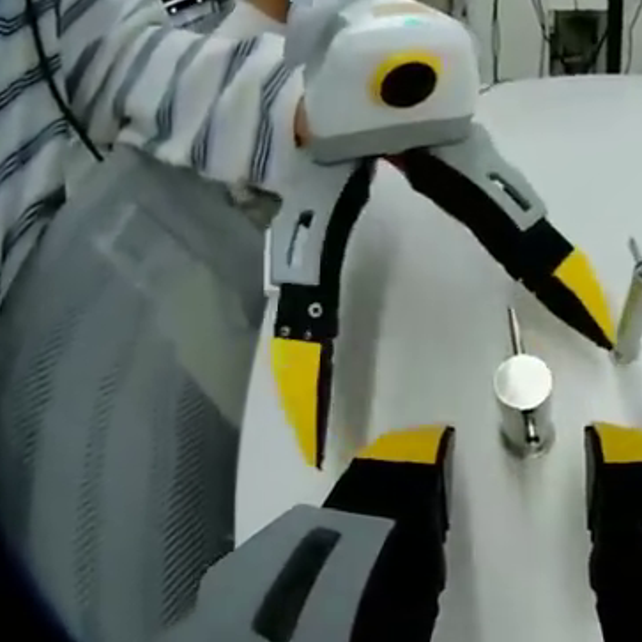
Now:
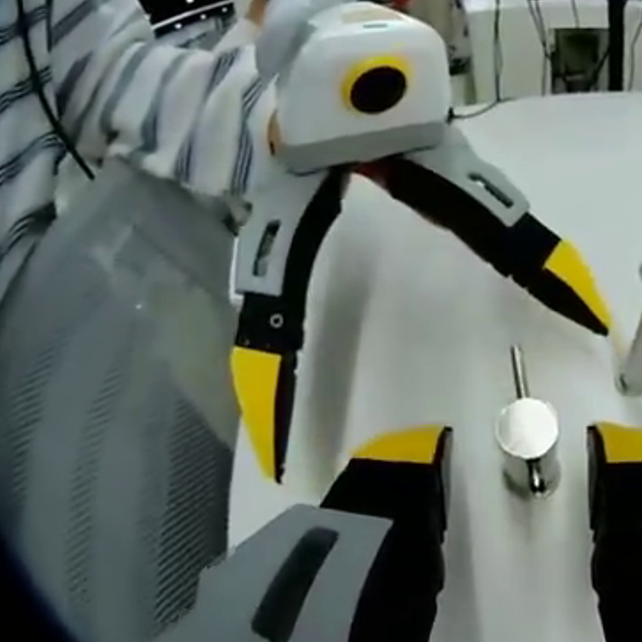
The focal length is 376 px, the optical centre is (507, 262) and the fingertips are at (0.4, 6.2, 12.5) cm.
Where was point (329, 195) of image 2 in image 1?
[359, 185]
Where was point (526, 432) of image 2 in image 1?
[522, 386]
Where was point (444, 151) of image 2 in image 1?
[468, 148]
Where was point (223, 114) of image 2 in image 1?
[242, 102]
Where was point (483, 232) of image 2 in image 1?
[499, 234]
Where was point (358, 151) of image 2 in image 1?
[386, 143]
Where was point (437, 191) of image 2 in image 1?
[458, 190]
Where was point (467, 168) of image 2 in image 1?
[488, 167]
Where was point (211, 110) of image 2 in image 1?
[229, 98]
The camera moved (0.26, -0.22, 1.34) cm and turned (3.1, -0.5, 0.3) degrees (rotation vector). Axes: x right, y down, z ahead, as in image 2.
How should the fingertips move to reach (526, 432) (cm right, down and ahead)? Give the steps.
In image 1: (522, 386)
Lens distortion: too large to triangulate
Depth: about 9.9 cm
Right of the camera: about 0.5 cm
Down from the camera: about 4.8 cm
Offset = (right, down, depth) - fingertips = (0.5, 4.8, 9.9) - (0.4, 6.2, 12.5) = (0.1, -1.4, -2.6) cm
Between the fingers? maybe
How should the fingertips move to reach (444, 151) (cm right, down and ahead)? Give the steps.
In image 1: (468, 148)
Lens distortion: too large to triangulate
Depth: about 17.6 cm
Right of the camera: about -3.1 cm
Down from the camera: about -5.4 cm
Offset = (right, down, depth) - fingertips = (-3.1, -5.4, 17.6) - (0.4, 6.2, 12.5) = (-3.5, -11.6, 5.1) cm
Between the fingers? no
